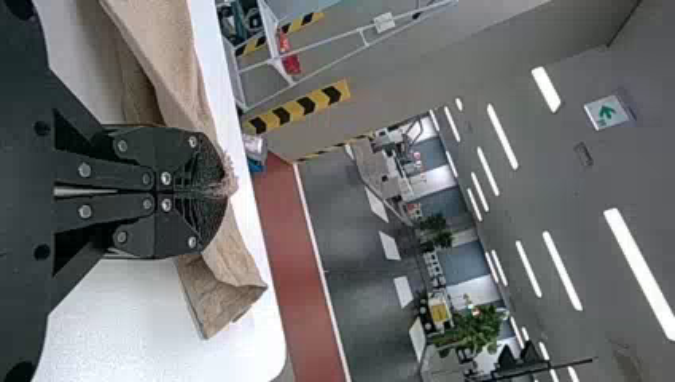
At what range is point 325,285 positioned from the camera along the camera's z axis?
2.999 meters

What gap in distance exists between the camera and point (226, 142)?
0.474 meters

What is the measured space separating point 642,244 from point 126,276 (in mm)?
4012

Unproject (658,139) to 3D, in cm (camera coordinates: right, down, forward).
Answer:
(224.2, -35.7, 243.6)

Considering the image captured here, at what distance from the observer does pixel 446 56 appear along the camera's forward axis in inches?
86.93

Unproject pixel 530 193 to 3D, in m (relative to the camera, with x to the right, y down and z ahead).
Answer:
(3.160, 0.065, 5.775)

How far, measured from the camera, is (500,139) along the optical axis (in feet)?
20.204

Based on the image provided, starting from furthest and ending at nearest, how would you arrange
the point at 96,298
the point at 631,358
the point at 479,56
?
the point at 631,358, the point at 479,56, the point at 96,298

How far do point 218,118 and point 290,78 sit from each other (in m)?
1.880

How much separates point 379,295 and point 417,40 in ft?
12.103

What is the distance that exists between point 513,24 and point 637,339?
12.752 feet

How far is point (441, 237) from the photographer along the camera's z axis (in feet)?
38.163

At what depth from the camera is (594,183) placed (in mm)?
3542

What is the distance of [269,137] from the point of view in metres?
2.596

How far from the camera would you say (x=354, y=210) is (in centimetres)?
521.5

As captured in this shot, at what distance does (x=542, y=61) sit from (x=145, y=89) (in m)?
2.933

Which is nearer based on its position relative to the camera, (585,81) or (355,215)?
(585,81)

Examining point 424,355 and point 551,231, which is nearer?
point 551,231

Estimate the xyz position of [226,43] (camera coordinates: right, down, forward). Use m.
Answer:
(-0.838, -1.055, 2.487)

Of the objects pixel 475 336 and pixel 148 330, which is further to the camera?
pixel 475 336

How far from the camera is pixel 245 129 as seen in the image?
7.980ft

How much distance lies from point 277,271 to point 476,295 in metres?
10.742

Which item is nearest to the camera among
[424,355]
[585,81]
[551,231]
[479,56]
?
[479,56]
